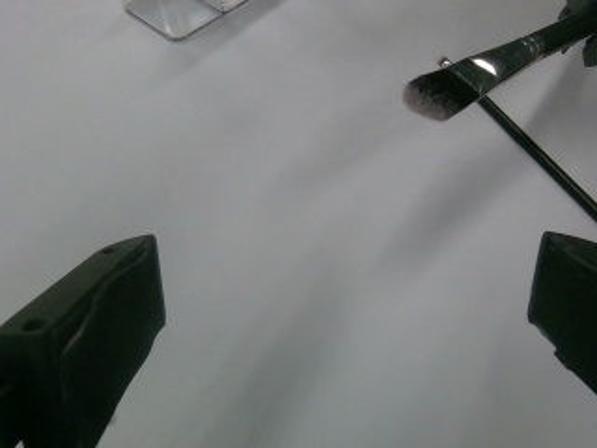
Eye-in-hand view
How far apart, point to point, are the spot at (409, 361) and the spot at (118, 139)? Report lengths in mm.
Approx. 187mm
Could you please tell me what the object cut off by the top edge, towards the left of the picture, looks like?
It is a clear, see-through object with a rounded corner, probably made of plastic.
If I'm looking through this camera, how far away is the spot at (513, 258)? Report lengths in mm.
Approx. 194mm
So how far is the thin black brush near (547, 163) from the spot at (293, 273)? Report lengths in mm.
Approx. 156mm
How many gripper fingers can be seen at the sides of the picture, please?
Two gripper fingers can be seen, one on each side.
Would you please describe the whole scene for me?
A mostly bare, pale surface with soft shadows is seen between two dark gripper fingers. At the upper right, a dark-handled brush with greyish bristles lies across a thin black stick-like object. Part of a clear, plastic-looking item shows at the top left.
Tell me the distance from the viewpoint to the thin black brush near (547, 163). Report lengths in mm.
Approx. 221mm
